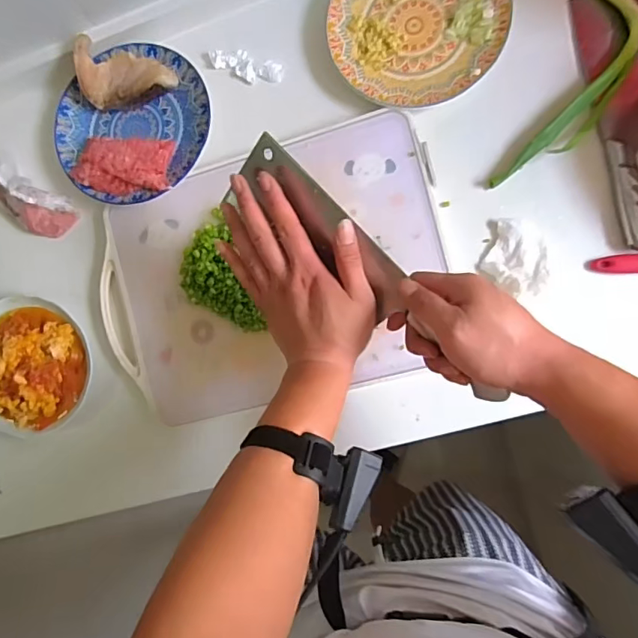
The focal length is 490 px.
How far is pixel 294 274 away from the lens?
0.445 meters

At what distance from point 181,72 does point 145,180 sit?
0.493 feet

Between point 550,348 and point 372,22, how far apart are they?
0.469m

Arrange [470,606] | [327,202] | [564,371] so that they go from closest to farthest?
[564,371]
[327,202]
[470,606]

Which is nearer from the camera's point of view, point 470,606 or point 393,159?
point 470,606

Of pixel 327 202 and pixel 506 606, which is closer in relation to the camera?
pixel 327 202

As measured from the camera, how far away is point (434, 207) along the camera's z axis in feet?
2.017

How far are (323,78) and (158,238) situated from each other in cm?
28.9

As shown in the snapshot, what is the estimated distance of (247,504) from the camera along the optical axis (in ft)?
1.127

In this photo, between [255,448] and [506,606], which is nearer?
[255,448]

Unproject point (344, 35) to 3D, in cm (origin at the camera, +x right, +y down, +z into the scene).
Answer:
(2.4, -34.5, 62.1)

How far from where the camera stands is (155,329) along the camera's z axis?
2.004ft

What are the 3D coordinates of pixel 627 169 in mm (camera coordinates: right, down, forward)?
(342, -168, 618)

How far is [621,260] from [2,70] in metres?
0.962

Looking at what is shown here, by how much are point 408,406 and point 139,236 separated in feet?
1.335

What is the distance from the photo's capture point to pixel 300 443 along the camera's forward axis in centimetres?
39.0

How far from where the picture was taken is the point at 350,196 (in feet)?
2.016

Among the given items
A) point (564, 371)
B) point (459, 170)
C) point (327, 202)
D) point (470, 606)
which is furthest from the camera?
point (459, 170)

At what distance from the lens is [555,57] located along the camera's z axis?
2.101 ft

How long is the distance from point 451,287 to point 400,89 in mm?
323

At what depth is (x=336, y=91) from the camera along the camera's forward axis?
24.59 inches

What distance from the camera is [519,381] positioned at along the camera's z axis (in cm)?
38.2

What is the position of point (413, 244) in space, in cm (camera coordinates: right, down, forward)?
(10.6, -8.7, 60.6)
